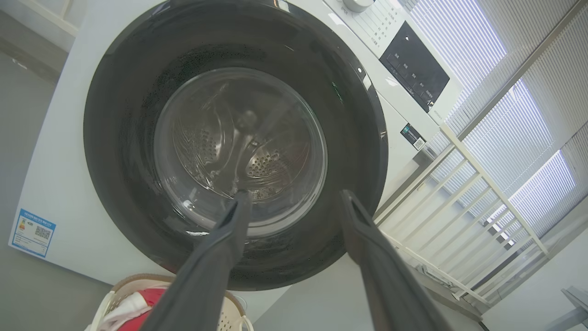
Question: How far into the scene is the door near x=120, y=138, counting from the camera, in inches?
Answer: Roughly 14.3in

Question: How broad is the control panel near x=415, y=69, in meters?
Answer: Roughly 0.084m

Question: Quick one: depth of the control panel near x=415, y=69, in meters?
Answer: Roughly 0.424m

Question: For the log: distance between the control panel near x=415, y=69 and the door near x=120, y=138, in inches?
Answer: Roughly 21.5in

